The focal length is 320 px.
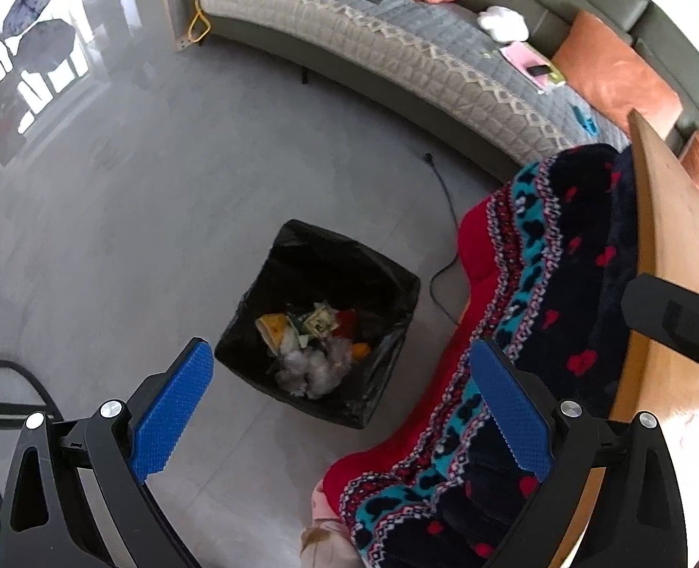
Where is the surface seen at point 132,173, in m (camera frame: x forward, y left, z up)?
(0.875, 0.763, 0.374)

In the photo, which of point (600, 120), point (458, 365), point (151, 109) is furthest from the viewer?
point (151, 109)

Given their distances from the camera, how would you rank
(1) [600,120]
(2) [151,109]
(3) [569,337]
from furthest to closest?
1. (2) [151,109]
2. (1) [600,120]
3. (3) [569,337]

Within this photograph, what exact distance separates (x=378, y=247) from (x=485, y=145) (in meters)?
0.440

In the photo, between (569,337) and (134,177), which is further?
(134,177)

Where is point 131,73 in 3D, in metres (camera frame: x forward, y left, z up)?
(1.019, 1.073, 1.008)

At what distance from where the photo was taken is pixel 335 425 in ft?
2.472

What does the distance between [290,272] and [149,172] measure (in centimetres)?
68.7

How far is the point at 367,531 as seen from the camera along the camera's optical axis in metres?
0.366

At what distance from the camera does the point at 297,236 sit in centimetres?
66.2

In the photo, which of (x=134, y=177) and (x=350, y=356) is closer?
(x=350, y=356)

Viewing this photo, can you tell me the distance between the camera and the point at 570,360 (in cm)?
31.1

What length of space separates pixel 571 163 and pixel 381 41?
583mm

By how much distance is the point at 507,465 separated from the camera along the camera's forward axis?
299 millimetres

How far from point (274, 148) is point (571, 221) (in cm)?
89.7

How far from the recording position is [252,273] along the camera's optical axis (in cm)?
84.5

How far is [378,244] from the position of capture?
92.6cm

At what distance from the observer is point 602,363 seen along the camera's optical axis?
0.252 meters

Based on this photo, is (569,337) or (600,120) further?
(600,120)

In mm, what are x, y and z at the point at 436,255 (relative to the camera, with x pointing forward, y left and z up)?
(942, -265, 84)

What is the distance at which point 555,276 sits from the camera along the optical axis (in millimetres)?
451

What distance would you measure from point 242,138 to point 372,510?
1102mm

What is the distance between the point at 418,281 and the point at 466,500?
1.473 feet
